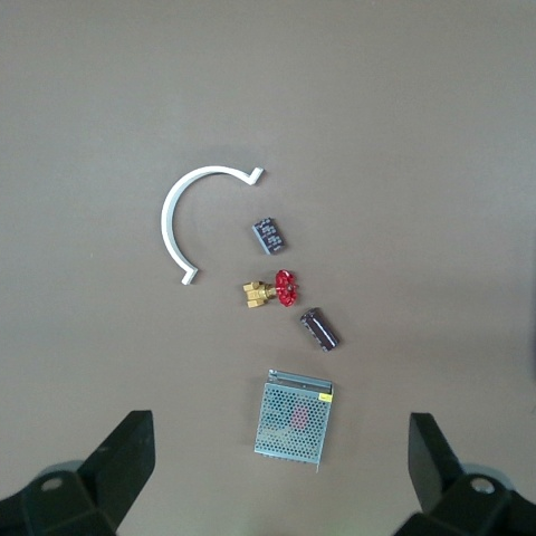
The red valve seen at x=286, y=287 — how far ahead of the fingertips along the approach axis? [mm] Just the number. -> 436
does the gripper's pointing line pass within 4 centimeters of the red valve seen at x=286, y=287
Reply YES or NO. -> YES
